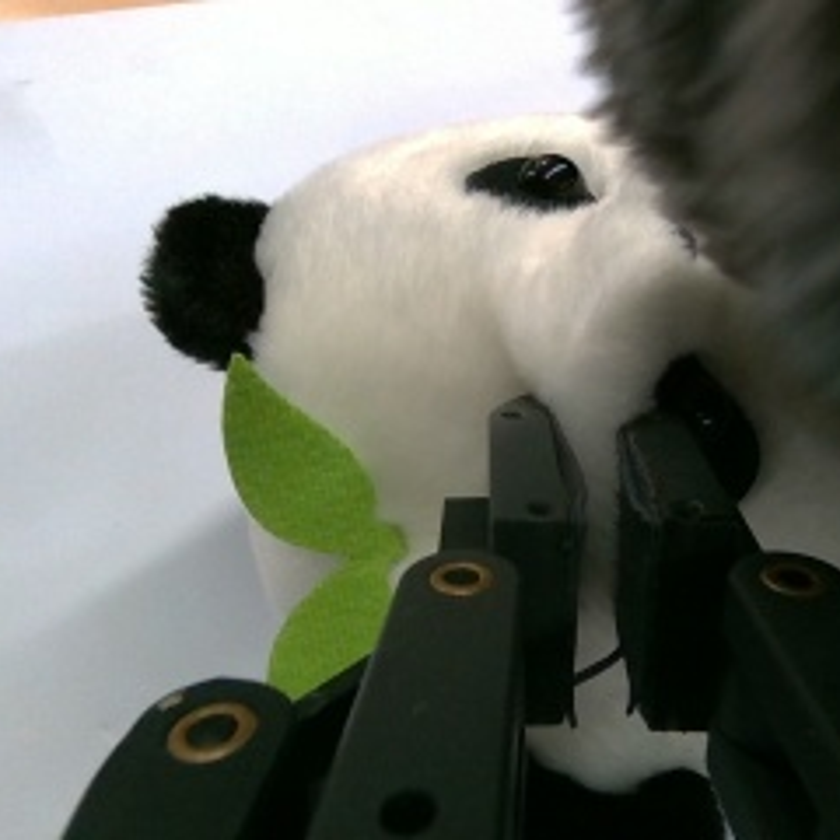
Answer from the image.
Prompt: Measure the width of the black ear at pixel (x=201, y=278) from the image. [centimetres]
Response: 1.7 centimetres.

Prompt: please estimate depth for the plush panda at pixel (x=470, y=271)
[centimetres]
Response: 10.8 centimetres.

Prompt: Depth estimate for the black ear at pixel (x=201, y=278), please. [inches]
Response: 4.6 inches.

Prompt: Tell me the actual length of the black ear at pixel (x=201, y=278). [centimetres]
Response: 2.6 centimetres.

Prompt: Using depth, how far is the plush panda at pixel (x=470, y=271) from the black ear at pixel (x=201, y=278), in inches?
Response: 1.7 inches.

